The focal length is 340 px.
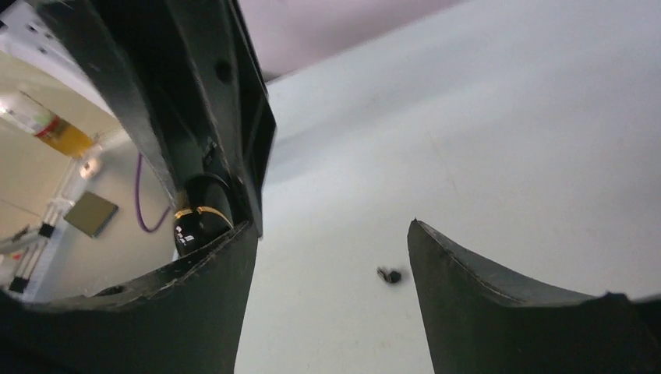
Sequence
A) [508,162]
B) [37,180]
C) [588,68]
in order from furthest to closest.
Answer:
[37,180] → [588,68] → [508,162]

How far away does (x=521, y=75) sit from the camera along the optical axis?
1.554 feet

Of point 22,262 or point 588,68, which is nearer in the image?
point 588,68

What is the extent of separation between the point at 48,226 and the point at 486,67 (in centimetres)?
92.3

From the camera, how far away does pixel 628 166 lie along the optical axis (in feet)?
1.166

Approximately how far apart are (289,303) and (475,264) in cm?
36.4

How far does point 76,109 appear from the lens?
1.073 meters

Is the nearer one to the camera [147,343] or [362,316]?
[147,343]

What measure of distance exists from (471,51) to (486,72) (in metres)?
0.058

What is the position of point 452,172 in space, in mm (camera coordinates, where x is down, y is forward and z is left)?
(-21, 433, -154)

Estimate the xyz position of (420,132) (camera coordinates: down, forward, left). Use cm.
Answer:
(-8.2, 49.0, -12.7)

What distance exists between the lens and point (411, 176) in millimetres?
453

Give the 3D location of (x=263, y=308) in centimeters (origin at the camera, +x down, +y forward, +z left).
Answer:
(15.4, 43.2, 9.0)

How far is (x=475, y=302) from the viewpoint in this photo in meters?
0.078

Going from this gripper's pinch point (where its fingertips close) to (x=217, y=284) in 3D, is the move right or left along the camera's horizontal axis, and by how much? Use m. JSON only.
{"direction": "left", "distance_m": 0.033}

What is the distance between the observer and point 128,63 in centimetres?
13.9

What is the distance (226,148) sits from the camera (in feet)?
0.504

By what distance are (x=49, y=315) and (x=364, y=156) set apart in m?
0.474

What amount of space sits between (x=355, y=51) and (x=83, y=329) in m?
0.685

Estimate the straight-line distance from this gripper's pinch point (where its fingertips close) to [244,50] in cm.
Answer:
9.6

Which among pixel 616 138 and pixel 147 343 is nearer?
pixel 147 343

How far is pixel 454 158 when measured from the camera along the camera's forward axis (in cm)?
44.3

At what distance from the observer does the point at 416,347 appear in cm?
34.0

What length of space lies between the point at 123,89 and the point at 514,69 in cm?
50.9

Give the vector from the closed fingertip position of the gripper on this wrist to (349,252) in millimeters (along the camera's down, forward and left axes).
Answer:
(65, 278, -21)

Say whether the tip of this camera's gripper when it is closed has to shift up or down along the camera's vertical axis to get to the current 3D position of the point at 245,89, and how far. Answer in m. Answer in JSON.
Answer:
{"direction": "up", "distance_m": 0.071}

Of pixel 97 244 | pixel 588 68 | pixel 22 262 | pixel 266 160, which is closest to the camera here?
pixel 266 160
